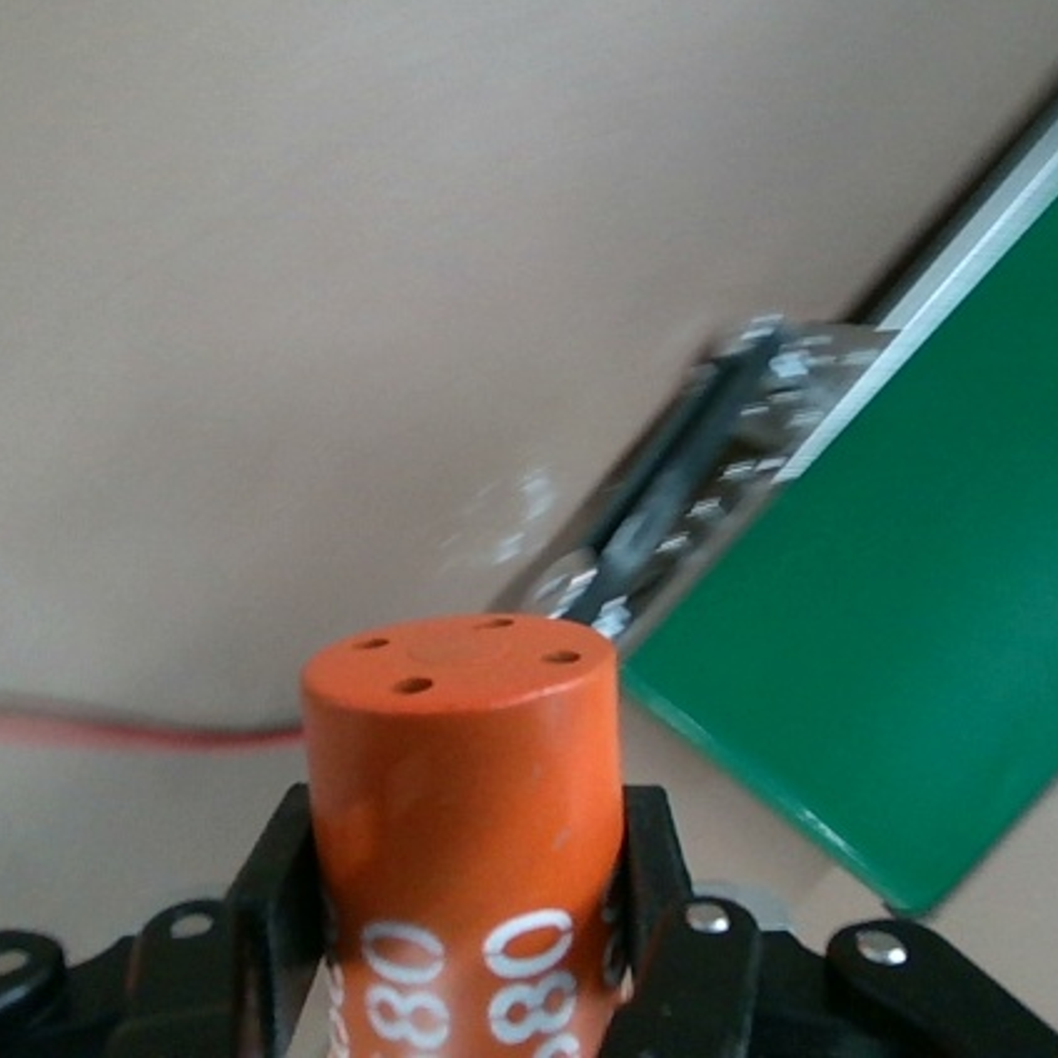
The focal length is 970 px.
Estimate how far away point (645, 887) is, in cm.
12.5
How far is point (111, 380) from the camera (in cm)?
30.7
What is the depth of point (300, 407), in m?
0.320
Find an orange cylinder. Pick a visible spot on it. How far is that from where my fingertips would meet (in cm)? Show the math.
Where the fingertips would meet: pixel (478, 835), depth ≈ 16.4 cm
Orange cylinder: pixel (462, 734), depth ≈ 11.8 cm
Forward = object depth − fingertip depth = 11.8 − 16.4 = -4.6 cm
Right of the fingertips ≈ 0.1 cm
Down from the fingertips ≈ -3.0 cm
Distance = √(forward² + right² + down²) = √((-4.6)² + 0.1² + (-3.0)²) = 5.5 cm
